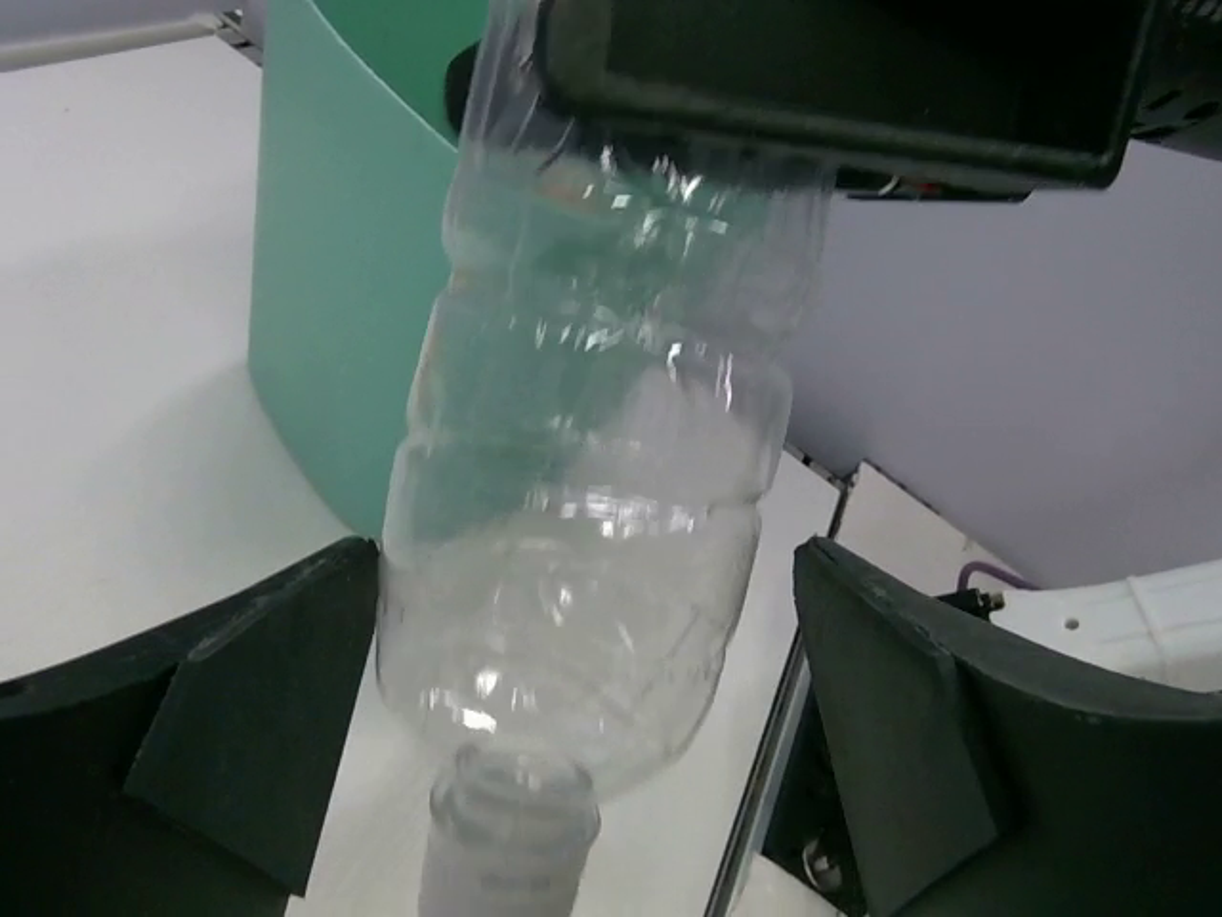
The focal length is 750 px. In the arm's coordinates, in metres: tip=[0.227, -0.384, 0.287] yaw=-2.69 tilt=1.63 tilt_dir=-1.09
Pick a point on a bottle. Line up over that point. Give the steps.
Bottle: pixel (587, 459)
Where the gripper would land: (587, 550)
Offset right in the image: about -0.015 m
Offset up in the image: about -0.014 m, after correcting for the viewing angle (in raw pixels, the point is above the landing spot)
Image right, in the arm's axes = (cos(yaw), sin(yaw)) = (cos(-2.69), sin(-2.69)) = (-0.900, -0.436)
Image up, in the arm's axes = (-sin(yaw), cos(yaw)) = (0.436, -0.900)
Move = offset right * image right + offset up * image up = -0.015 * (-0.900, -0.436) + (-0.014) * (0.436, -0.900) = (0.007, 0.019) m
Target = tip + move = (0.227, -0.384) + (0.007, 0.019) = (0.234, -0.365) m
Length of the move = sqrt(0.007^2 + 0.019^2) = 0.02025 m
Lined up already (within 0.02 m)? 0.02025 >= 0.02, so no
